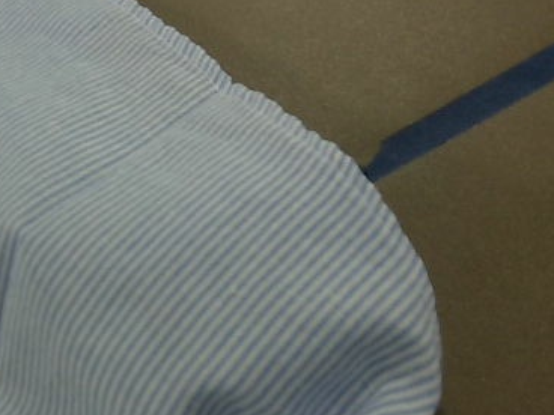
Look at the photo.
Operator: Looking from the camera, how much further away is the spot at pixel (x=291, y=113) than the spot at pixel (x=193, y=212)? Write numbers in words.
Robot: two inches
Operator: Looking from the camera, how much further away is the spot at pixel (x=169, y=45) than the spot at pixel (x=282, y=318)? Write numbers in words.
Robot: three inches
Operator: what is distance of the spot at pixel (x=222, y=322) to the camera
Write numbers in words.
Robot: six inches
